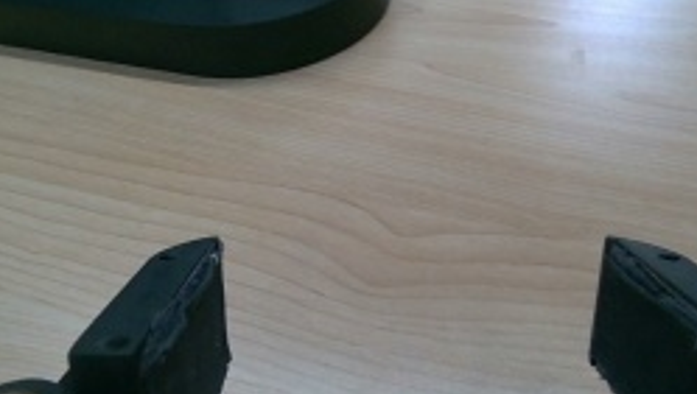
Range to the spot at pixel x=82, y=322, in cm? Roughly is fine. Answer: Looks like 22 cm.
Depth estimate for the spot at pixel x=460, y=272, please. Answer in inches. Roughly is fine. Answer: I'd estimate 8 in.
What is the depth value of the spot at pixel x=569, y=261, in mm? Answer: It's 216 mm away.
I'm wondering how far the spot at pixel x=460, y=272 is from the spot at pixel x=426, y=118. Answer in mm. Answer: Around 88 mm.
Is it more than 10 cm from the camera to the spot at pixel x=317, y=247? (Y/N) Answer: Y
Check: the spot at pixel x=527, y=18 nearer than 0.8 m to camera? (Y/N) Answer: Y
